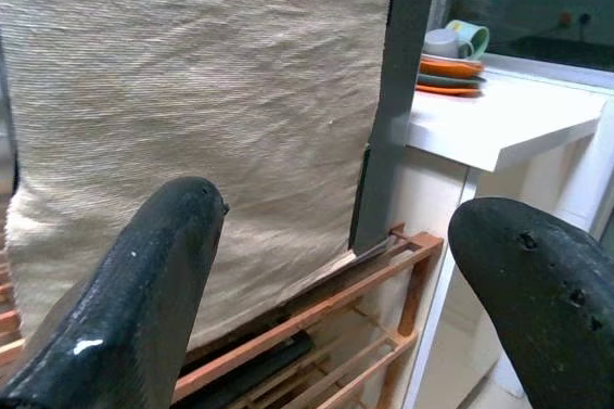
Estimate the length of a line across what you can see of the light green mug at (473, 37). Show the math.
Actual size ≈ 8.4 cm
Edge pixels: (461, 21), (484, 51)
Size in pixels = √((484 − 461)² + (51 − 21)²) = 38 px
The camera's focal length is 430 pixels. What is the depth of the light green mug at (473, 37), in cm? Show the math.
Depth = focal length × actual size / size in pixels = 430 × 8.4 / 38 = 95.1 cm
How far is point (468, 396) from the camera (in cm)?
102.3
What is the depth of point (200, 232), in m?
0.086
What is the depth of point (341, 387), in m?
0.618
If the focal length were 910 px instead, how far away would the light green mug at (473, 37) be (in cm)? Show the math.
Depth = focal length × actual size / size in pixels = 910 × 8.4 / 38 = 201.2 cm
